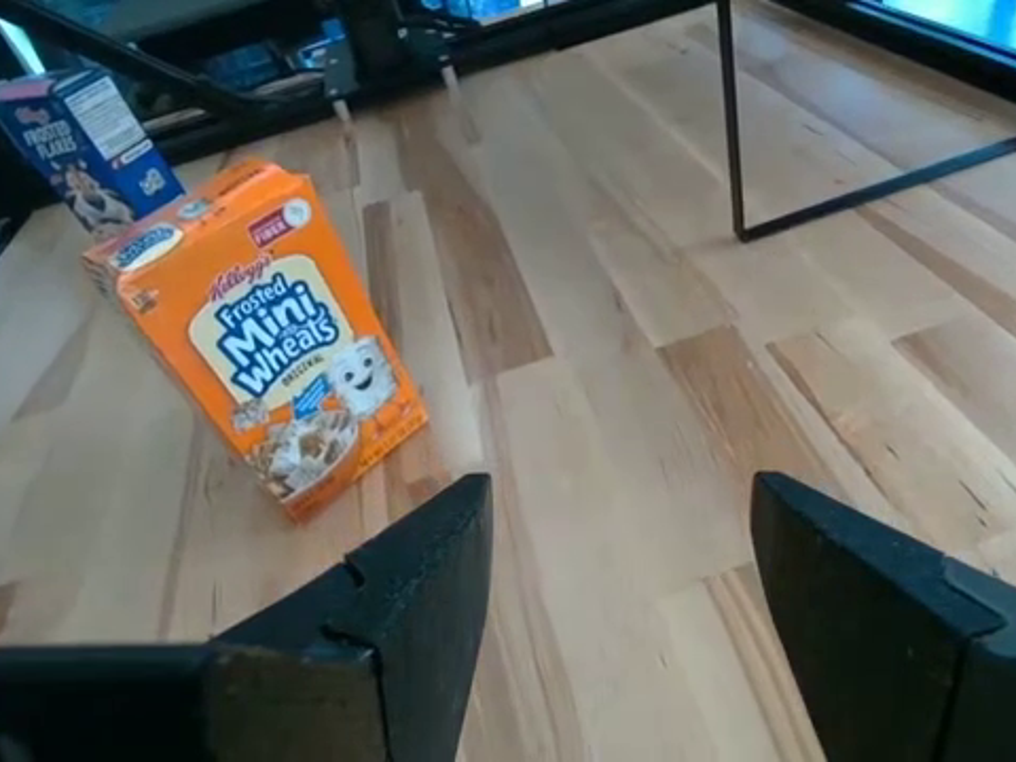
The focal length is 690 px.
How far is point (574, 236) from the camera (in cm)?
41.0
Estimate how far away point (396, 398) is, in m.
0.297
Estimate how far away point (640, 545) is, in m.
0.246
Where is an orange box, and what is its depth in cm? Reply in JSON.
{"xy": [229, 278], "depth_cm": 23.2}
